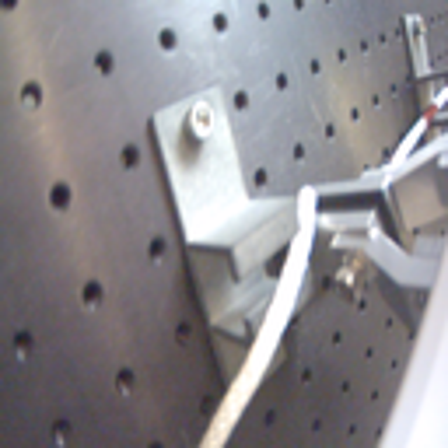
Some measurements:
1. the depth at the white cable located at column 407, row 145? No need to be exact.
About 199 mm.
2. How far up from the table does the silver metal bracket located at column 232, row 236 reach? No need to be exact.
About 27 mm.
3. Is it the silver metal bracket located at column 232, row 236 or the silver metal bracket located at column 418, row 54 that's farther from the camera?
The silver metal bracket located at column 418, row 54.
